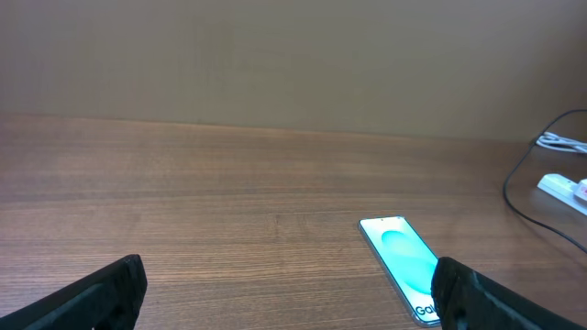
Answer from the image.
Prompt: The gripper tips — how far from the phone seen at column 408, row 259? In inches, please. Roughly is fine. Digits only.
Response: 11

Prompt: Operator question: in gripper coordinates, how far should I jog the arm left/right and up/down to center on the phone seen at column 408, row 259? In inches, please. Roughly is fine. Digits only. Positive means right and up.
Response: [5, -7]

